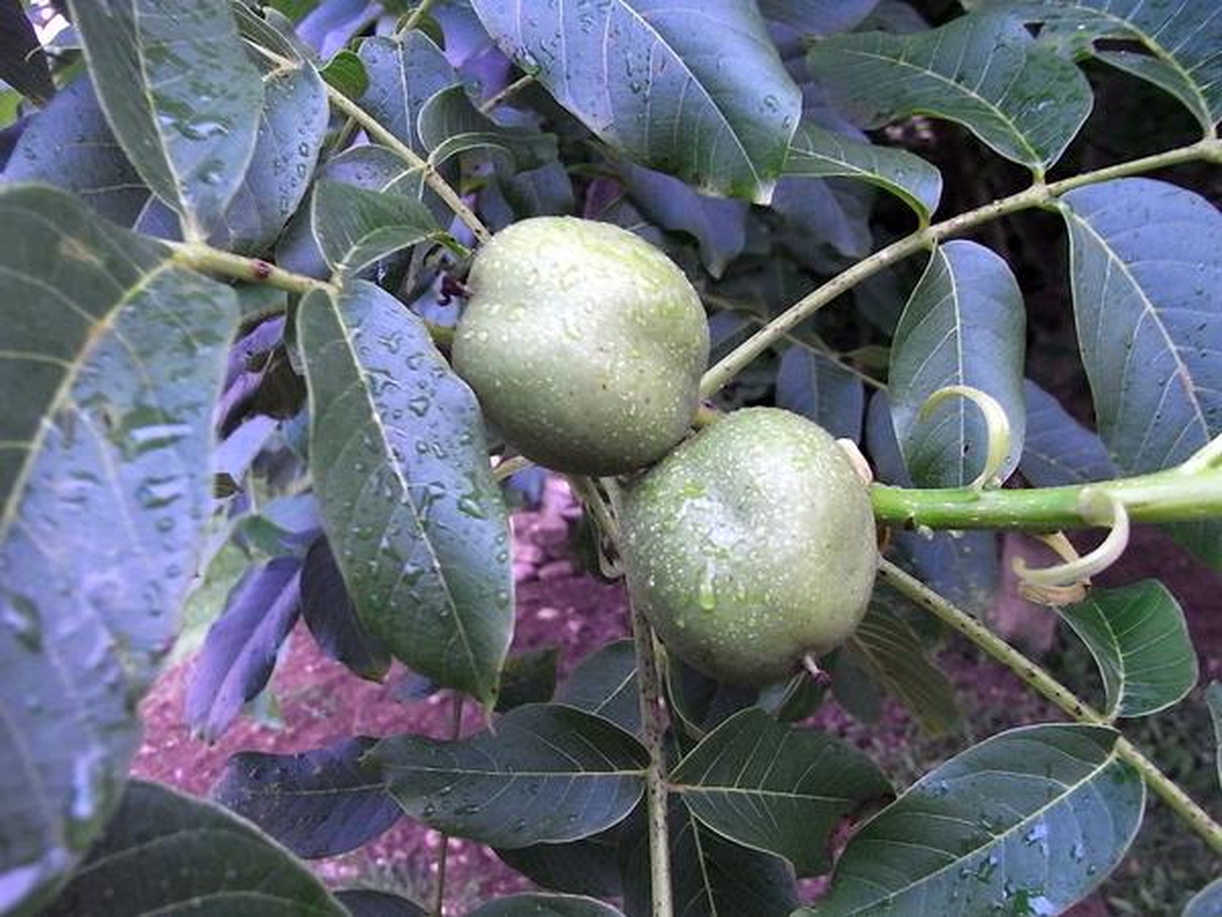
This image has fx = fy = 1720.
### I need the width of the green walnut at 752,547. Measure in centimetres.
5 cm

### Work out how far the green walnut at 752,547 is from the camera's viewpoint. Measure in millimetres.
298 mm

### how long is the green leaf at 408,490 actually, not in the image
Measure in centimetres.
7 cm

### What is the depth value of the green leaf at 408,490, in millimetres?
265 mm

